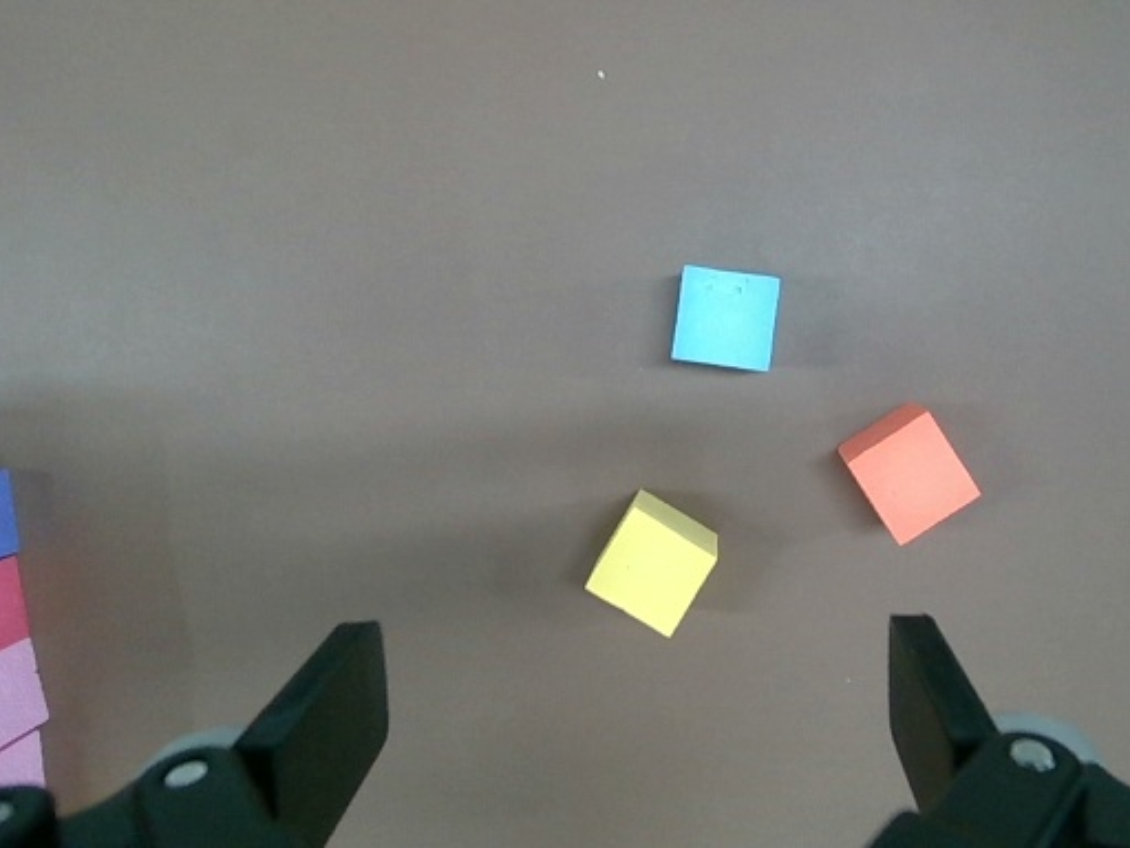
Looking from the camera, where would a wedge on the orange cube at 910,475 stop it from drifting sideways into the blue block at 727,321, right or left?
Left.
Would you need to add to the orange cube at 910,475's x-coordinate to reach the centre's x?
No.
